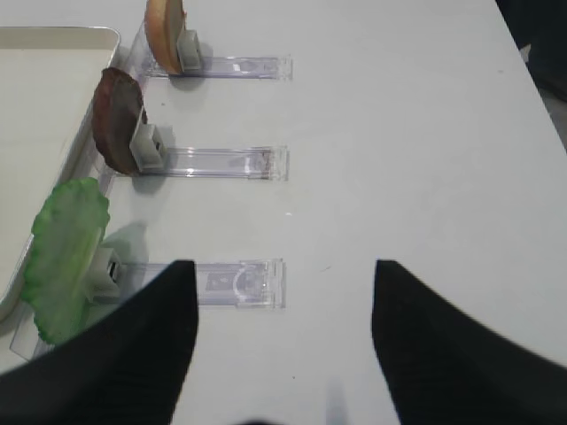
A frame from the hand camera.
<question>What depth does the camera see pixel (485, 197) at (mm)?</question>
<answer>394 mm.</answer>
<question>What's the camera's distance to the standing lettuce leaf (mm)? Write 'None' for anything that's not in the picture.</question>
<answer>281 mm.</answer>
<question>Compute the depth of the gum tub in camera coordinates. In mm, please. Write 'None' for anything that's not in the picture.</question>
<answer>None</answer>
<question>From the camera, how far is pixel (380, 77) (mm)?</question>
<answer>497 mm.</answer>
